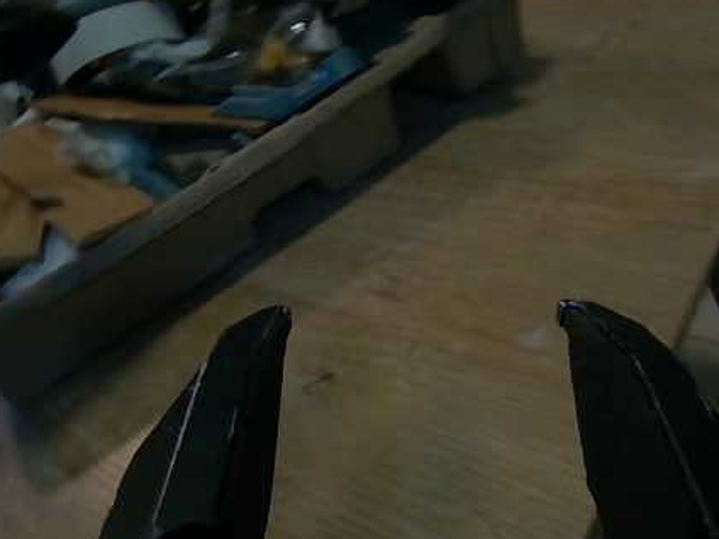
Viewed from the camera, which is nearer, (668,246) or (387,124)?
(668,246)

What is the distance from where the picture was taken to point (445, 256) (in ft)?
0.907

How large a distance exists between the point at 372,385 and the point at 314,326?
0.044 meters

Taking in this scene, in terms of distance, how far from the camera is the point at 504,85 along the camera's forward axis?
1.226 feet

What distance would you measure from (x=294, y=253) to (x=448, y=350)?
0.103m

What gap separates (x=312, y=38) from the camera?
36.5cm

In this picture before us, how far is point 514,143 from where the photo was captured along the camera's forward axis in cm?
32.6

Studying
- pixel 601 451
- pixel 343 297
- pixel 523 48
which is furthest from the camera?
pixel 523 48

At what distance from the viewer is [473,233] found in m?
0.282

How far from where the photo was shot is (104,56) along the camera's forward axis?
37.3cm

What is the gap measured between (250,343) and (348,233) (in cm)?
22.1

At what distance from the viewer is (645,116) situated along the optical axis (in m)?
0.311

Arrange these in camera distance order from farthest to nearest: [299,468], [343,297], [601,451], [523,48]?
1. [523,48]
2. [343,297]
3. [299,468]
4. [601,451]

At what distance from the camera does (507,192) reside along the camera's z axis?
29.8 cm

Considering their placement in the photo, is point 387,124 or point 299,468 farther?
point 387,124

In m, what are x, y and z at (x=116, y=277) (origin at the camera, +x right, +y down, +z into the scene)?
(-0.101, 0.003, 0.285)

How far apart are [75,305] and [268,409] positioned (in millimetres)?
216

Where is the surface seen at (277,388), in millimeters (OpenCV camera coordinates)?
(-11, 16, 95)

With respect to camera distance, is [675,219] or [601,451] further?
[675,219]

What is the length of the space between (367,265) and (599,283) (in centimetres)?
9.5

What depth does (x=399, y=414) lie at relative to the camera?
22.0 cm

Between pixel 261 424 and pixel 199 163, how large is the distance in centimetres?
26.2

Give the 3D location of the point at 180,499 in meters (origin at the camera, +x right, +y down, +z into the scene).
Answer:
(-0.018, 0.023, 0.069)
